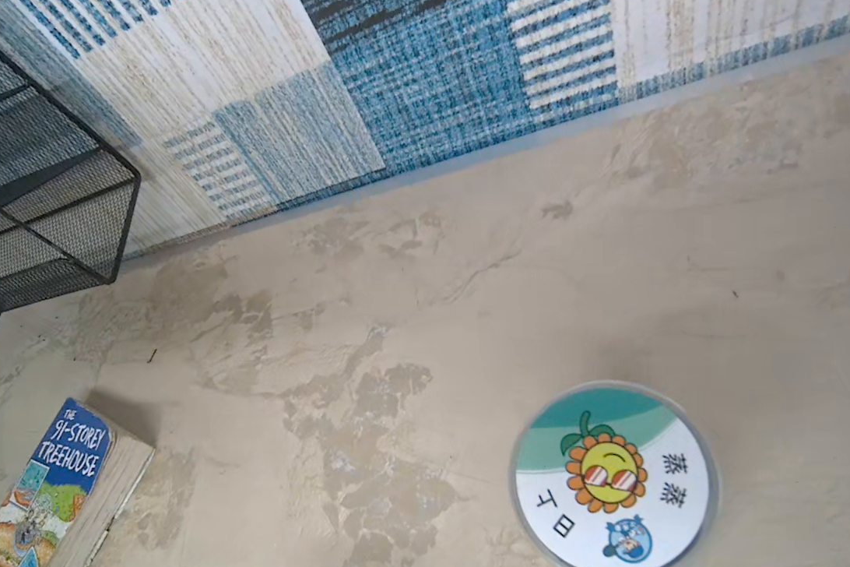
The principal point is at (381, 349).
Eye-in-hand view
> If the camera's axes are x right, y down, z forward, what are the coordinates of the printed lid relative to the camera, in metres?
[0.099, 0.046, 0.223]
